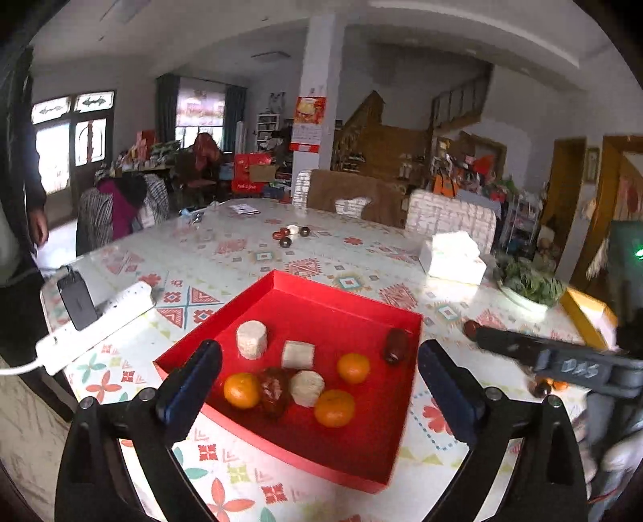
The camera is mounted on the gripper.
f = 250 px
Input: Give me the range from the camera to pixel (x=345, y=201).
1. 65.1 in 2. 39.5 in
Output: 2. 39.5 in
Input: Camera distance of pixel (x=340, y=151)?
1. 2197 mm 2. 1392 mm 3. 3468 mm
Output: 3. 3468 mm
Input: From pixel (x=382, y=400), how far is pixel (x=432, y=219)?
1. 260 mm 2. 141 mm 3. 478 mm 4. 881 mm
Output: 4. 881 mm
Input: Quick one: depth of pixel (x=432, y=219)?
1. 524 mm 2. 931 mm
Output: 2. 931 mm
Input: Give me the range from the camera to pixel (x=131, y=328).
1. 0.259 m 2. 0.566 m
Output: 1. 0.259 m
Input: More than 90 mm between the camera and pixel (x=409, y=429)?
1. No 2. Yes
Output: 2. Yes
